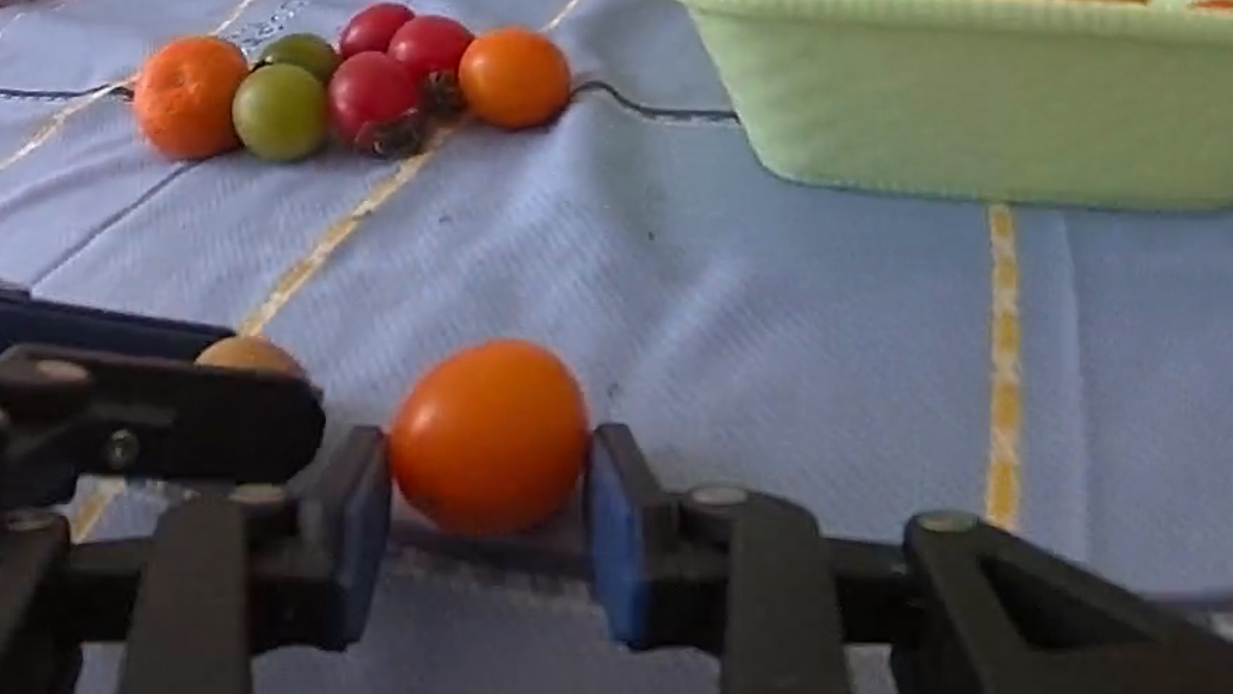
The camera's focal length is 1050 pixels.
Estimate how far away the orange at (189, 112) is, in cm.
31.8
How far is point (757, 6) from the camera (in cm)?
20.8
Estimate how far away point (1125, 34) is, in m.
0.176
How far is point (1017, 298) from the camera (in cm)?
18.9
